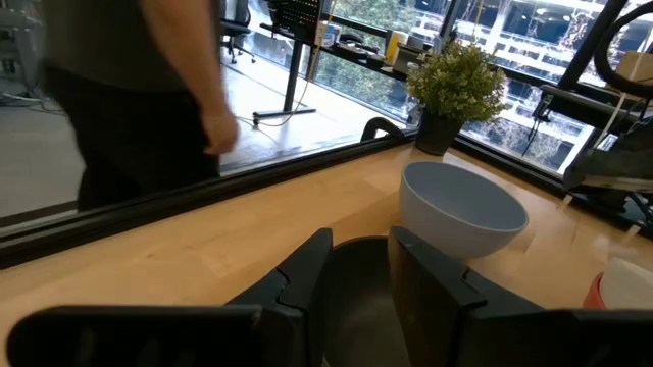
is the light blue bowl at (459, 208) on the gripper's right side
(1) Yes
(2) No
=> 1
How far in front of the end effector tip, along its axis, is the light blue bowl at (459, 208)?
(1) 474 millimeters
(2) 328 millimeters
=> 2
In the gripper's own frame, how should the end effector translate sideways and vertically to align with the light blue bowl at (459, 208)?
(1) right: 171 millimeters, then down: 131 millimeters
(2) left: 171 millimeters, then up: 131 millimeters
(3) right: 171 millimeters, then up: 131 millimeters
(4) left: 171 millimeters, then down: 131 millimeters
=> 1
